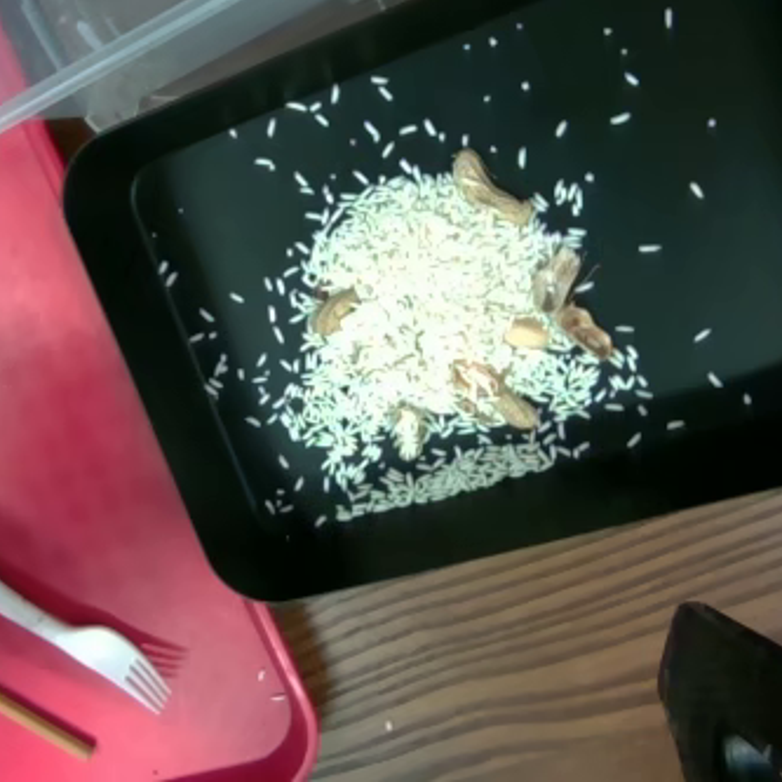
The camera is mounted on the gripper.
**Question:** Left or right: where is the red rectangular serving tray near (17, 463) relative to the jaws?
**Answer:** left

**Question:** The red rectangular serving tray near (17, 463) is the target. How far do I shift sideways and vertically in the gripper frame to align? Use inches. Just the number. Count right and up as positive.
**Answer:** [-5, -5]

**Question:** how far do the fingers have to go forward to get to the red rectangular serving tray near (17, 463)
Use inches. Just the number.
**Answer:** 9

